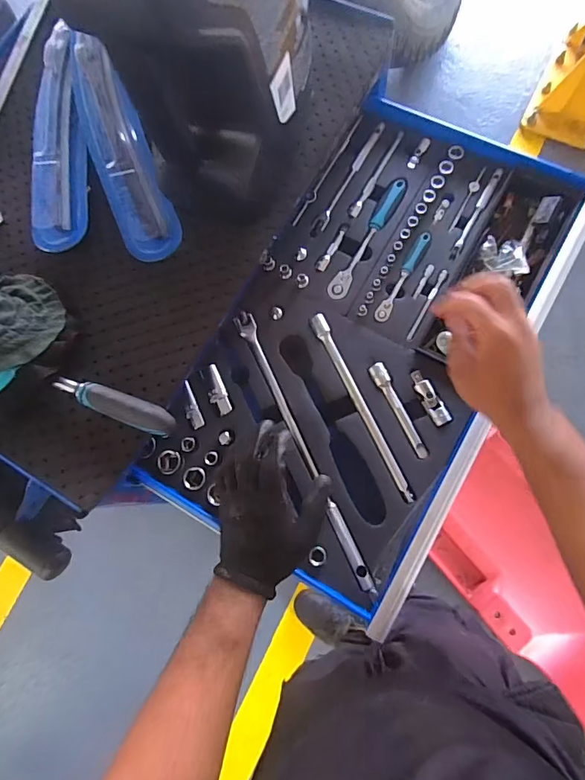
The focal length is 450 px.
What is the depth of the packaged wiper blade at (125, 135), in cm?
53.6
